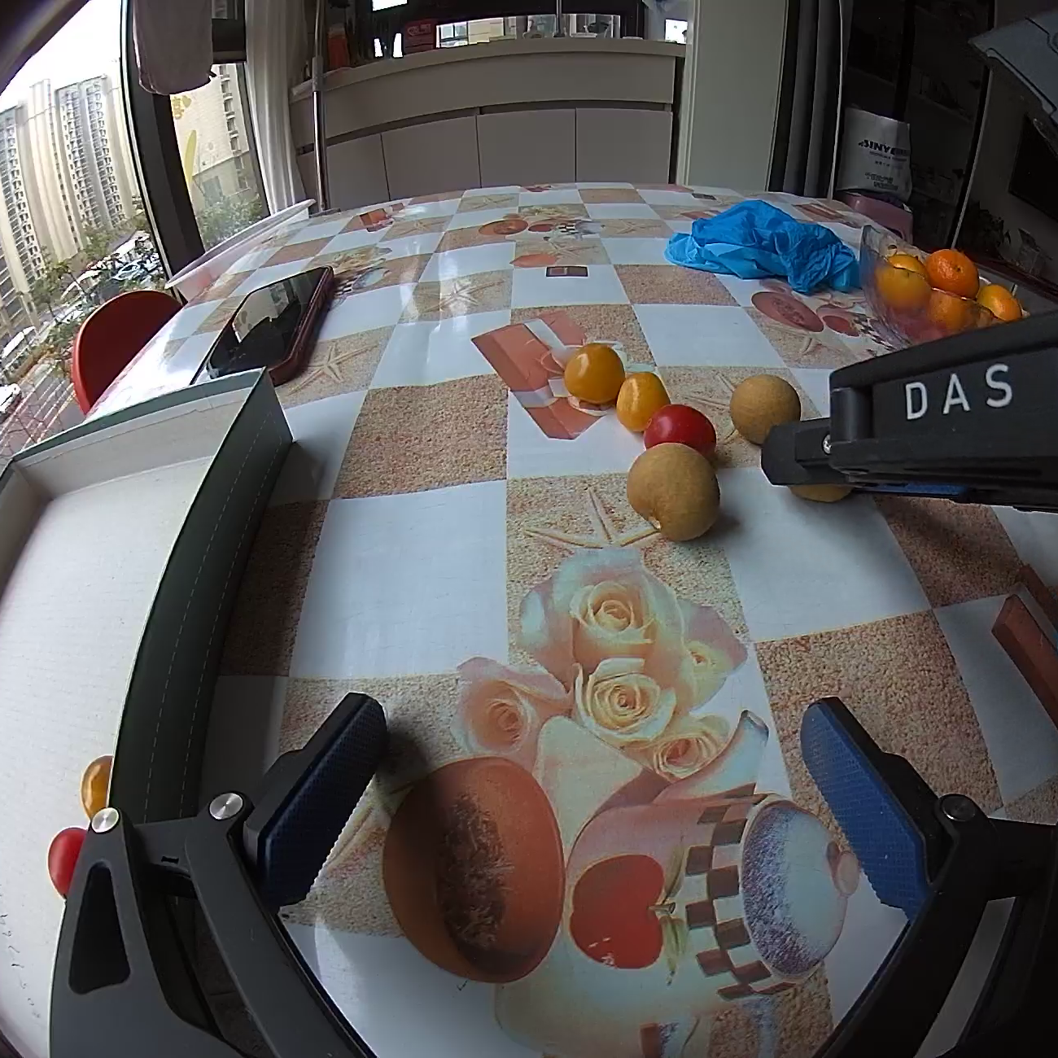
Any idea how far the brown fruit at (671,479) is from the orange fruit at (594,373)? 6.6 cm
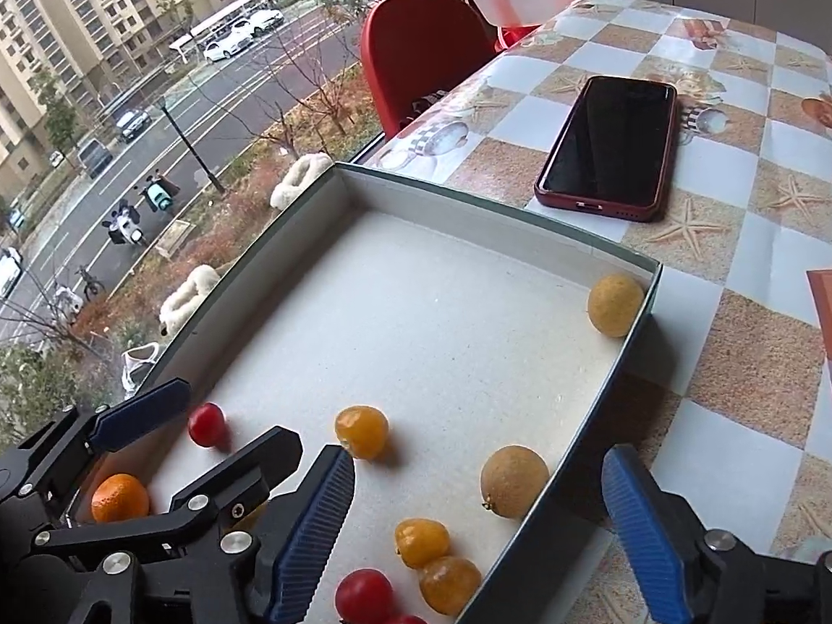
Any idea how far the smaller orange fruit at (119,499) is from the tan round fruit at (514,476)? 21.0 cm
